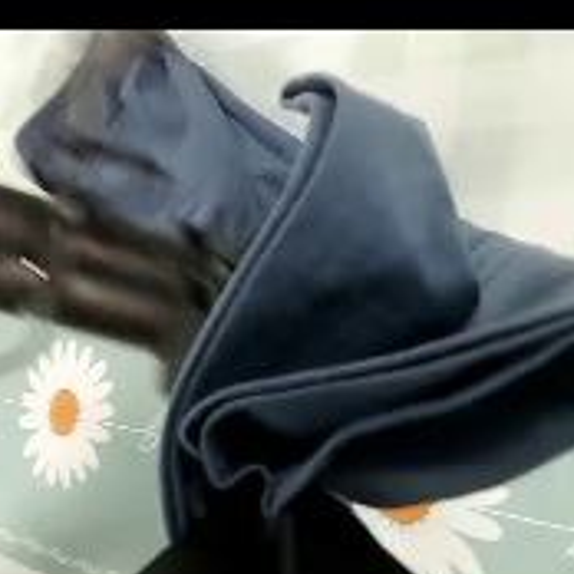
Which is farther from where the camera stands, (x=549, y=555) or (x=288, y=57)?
(x=288, y=57)

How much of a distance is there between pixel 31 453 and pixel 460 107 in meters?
0.444

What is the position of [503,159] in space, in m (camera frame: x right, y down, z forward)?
(0.121, -0.071, 0.434)

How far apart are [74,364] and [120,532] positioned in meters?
0.146

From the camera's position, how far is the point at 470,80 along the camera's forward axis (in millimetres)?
453

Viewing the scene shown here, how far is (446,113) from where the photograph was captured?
18.05 inches

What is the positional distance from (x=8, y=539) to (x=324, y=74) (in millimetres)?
464

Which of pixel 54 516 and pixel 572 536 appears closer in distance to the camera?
pixel 572 536

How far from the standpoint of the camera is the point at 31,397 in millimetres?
647

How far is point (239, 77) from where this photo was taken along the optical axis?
1.848 feet

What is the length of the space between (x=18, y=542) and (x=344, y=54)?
47.2cm

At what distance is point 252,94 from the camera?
55.4 centimetres

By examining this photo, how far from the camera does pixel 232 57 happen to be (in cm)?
56.9

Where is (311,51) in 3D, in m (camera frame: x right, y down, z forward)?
(0.016, -0.158, 0.525)

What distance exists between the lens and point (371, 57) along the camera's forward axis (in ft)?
1.627

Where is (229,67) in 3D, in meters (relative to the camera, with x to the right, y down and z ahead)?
(-0.043, -0.161, 0.570)

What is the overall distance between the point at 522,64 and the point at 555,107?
3.3cm

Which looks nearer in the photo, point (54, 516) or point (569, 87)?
point (569, 87)

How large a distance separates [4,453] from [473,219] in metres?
0.459

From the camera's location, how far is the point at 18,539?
0.628m

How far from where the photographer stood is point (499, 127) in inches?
17.24
